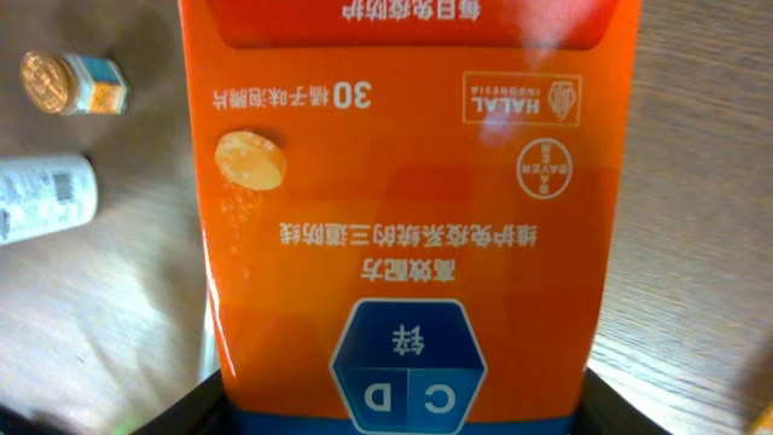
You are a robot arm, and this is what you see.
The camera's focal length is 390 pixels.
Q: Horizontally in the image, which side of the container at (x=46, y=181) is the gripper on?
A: right
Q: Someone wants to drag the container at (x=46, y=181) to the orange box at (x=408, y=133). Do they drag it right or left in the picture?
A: right
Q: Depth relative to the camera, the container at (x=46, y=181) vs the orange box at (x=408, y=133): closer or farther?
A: farther
